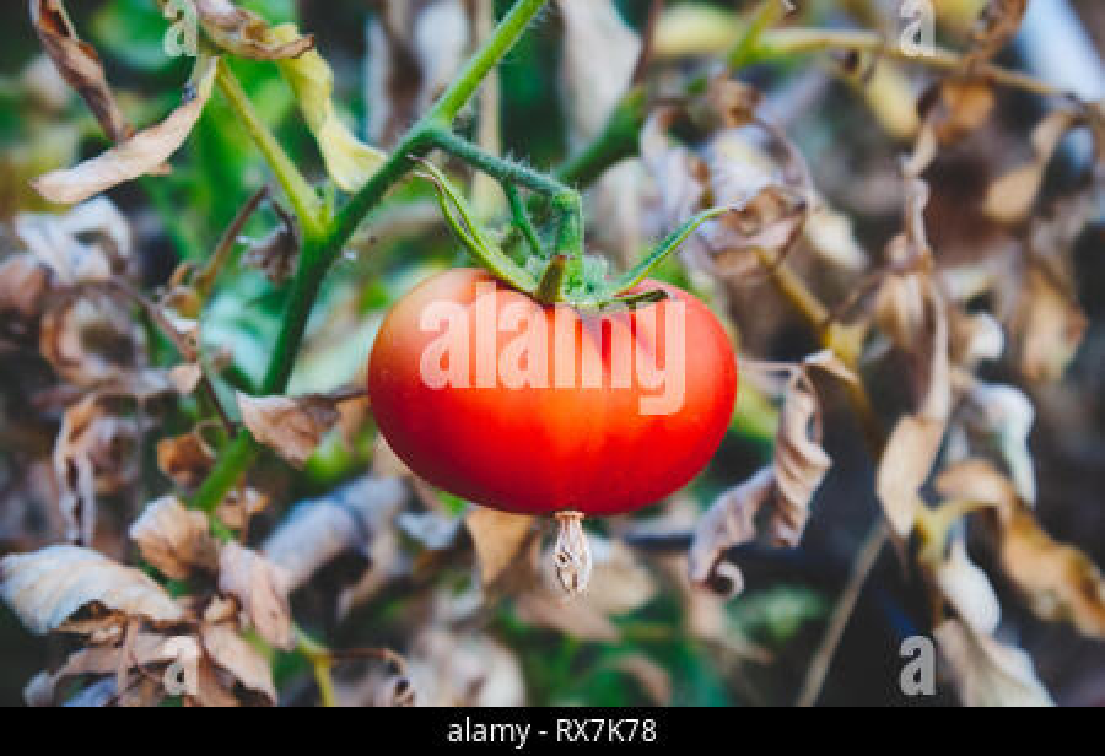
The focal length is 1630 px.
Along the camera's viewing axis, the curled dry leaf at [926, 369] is 41.9 cm out.
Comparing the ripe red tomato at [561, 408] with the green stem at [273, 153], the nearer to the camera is the ripe red tomato.
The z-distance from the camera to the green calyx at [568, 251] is 31.4 cm.
